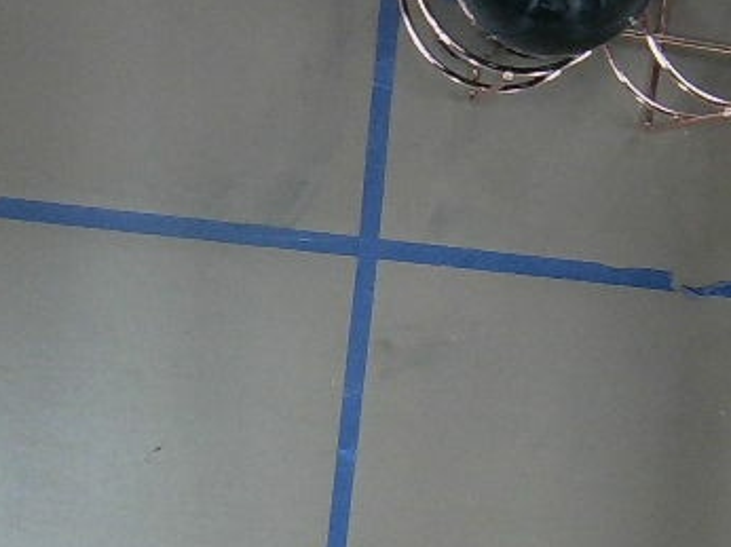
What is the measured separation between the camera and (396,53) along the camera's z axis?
0.472 metres

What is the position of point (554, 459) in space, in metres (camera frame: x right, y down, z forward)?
(0.096, 0.095, 0.487)

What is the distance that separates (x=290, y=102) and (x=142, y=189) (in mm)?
81

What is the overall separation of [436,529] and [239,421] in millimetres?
113

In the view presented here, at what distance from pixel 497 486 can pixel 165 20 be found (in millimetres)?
275

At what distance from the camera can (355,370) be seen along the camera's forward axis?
1.582ft

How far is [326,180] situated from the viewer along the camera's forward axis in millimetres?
476

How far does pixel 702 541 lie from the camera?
491 millimetres

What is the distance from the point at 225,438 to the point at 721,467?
0.254 meters

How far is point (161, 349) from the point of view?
0.481m

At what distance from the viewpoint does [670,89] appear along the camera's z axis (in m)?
0.472

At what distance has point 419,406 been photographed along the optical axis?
48.4 centimetres

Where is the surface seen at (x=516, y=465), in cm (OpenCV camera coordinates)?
(7.7, 9.8, 48.7)

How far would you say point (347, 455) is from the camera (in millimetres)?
485

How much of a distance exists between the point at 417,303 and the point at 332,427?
75 millimetres

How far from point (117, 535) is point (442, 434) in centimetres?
16.9

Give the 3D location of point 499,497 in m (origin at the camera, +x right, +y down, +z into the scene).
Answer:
(0.068, 0.114, 0.488)

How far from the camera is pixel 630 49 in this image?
47.2 centimetres
